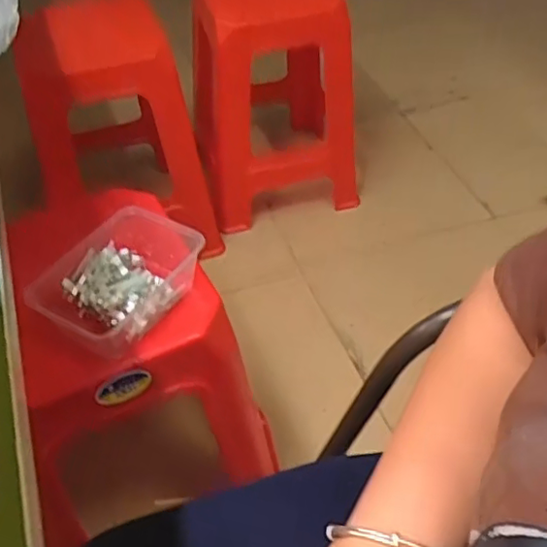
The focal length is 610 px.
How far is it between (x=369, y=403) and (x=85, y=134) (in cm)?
135.9

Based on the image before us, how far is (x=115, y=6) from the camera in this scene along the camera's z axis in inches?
44.21

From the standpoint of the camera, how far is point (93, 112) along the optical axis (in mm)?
1631

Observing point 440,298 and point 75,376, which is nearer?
point 75,376

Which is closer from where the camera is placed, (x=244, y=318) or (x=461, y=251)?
(x=244, y=318)

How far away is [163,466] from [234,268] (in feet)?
1.736

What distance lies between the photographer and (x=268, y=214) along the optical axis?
142.1cm

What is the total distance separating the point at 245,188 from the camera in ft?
4.639

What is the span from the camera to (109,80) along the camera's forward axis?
3.861 ft

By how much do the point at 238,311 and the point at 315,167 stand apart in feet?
1.247

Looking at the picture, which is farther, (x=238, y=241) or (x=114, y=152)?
(x=114, y=152)

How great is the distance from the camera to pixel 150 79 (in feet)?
3.638

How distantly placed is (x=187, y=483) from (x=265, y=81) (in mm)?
944

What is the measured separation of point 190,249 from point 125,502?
0.483 meters

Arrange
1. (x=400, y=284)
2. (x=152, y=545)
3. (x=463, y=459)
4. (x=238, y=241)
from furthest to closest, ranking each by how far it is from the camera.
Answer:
(x=400, y=284), (x=238, y=241), (x=152, y=545), (x=463, y=459)

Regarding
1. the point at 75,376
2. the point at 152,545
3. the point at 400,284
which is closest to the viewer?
the point at 152,545

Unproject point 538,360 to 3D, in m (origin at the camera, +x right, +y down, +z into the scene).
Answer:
(0.123, 0.040, 0.283)

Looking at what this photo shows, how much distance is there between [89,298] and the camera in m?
0.631

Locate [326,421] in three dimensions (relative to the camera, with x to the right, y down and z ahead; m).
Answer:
(0.095, 0.267, 1.091)

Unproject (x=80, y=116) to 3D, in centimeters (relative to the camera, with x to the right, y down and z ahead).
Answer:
(-50.8, -41.1, 165.9)

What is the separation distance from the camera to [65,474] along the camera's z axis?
914 mm

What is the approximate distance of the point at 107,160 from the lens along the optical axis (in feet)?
5.716

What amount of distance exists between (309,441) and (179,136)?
2.107 ft
